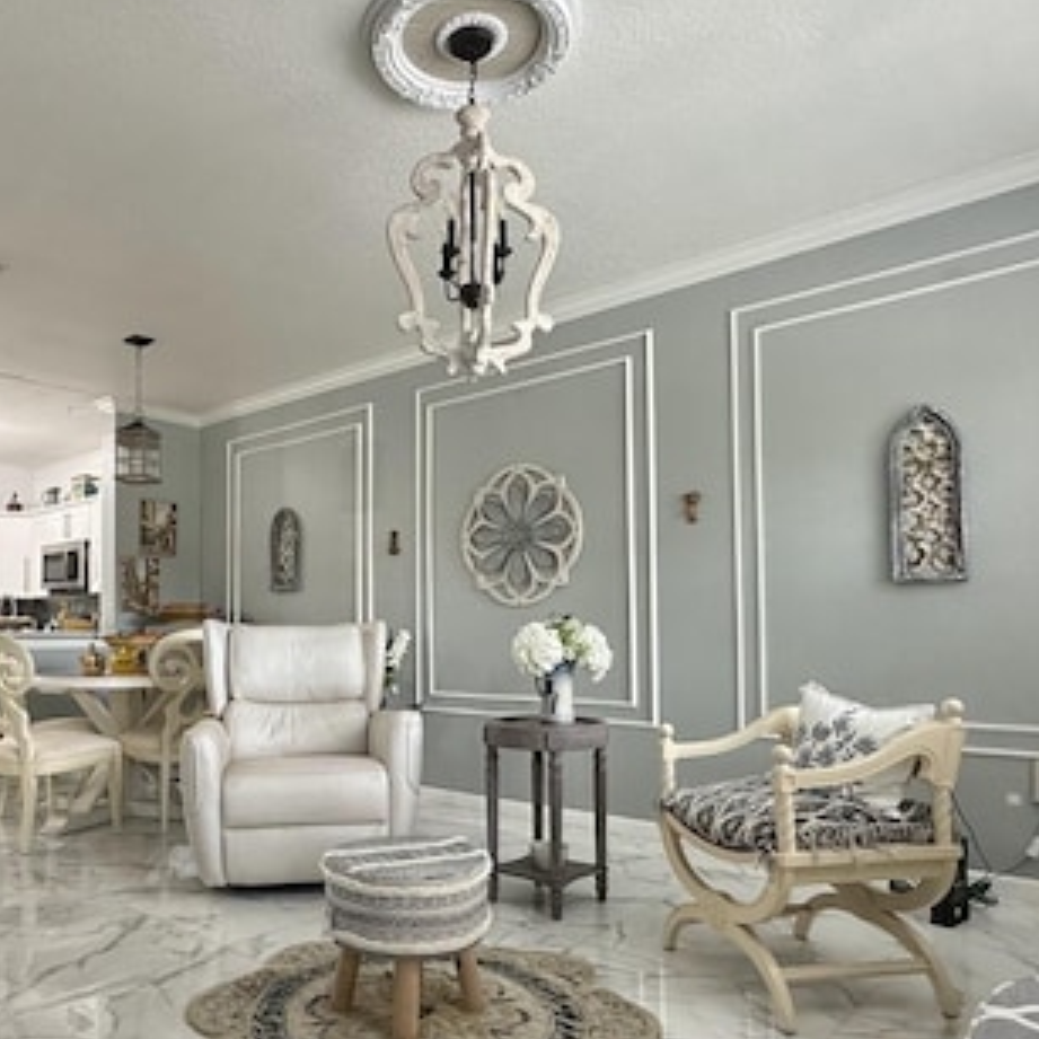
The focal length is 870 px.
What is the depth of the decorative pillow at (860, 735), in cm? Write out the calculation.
Edges: (799, 693), (933, 717)
Physical size ≈ 36.2 cm
Size in the image = √((933 - 799)² + (717 - 693)²) = 136 px
Depth = focal length · physical size / size in the image = 870 · 36.2 / 136 = 231.6 cm
